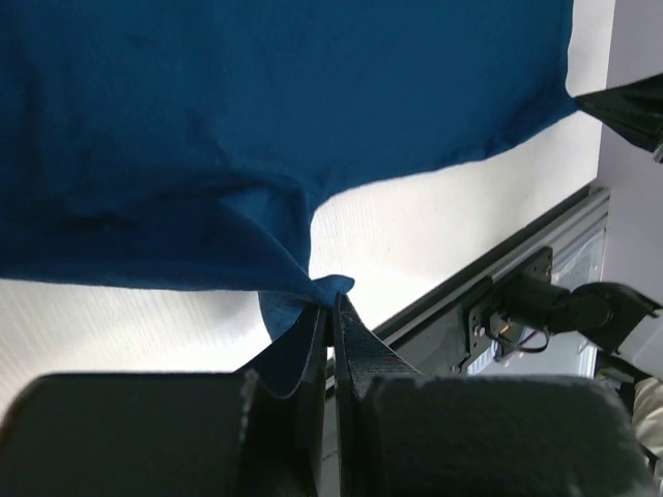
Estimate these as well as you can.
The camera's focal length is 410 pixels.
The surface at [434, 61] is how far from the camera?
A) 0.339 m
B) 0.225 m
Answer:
A)
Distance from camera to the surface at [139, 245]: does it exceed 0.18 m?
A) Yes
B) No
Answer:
A)
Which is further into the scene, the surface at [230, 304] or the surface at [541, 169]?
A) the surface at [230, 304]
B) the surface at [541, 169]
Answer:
B)
